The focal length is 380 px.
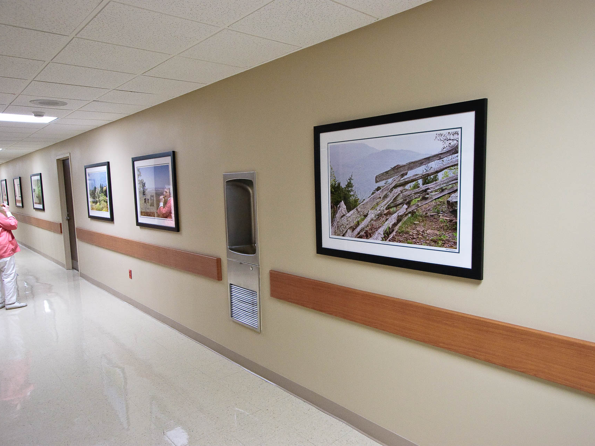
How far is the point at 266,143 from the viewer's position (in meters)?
3.03

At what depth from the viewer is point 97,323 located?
15.8 feet

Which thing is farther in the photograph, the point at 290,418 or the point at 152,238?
the point at 152,238

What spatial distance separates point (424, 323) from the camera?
6.80ft

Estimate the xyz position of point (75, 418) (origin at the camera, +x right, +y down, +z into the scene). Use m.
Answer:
(-1.66, 1.46, 2.84)

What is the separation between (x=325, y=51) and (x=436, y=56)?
835 millimetres

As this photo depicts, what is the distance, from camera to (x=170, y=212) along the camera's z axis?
4.30 m

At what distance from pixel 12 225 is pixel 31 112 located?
199cm

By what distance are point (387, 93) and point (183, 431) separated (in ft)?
8.54

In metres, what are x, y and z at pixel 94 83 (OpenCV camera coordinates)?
(-1.75, -1.21, 3.28)

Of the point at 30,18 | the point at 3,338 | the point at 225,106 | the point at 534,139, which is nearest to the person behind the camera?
the point at 534,139

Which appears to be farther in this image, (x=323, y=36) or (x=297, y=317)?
(x=297, y=317)

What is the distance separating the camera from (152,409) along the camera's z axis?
9.54 feet

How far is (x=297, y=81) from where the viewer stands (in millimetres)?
2717

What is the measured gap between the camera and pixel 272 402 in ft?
9.61

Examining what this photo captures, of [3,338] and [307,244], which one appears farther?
[3,338]

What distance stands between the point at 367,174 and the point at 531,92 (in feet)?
3.01

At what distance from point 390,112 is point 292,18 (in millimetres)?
747

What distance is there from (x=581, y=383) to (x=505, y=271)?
53 cm

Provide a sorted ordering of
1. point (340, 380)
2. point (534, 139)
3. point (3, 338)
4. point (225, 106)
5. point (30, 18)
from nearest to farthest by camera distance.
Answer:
point (534, 139), point (30, 18), point (340, 380), point (225, 106), point (3, 338)

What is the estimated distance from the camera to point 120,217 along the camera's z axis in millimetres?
5450

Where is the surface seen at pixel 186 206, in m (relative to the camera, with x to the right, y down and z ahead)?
(-1.20, -0.18, 4.08)

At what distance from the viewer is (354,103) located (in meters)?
2.34
